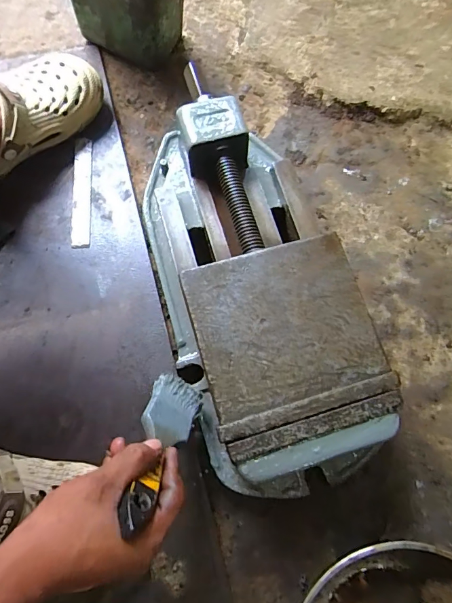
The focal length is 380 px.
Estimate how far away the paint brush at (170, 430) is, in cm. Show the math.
Edge pixels: (183, 380), (123, 538)
Physical size parallel to the image plane ≈ 14.6 cm
Size in the image = √((183 − 123)² + (538 − 380)²) = 169 px
Distance from the camera = focal length × physical size / size in the image = 380 × 14.6 / 169 = 32.8 cm
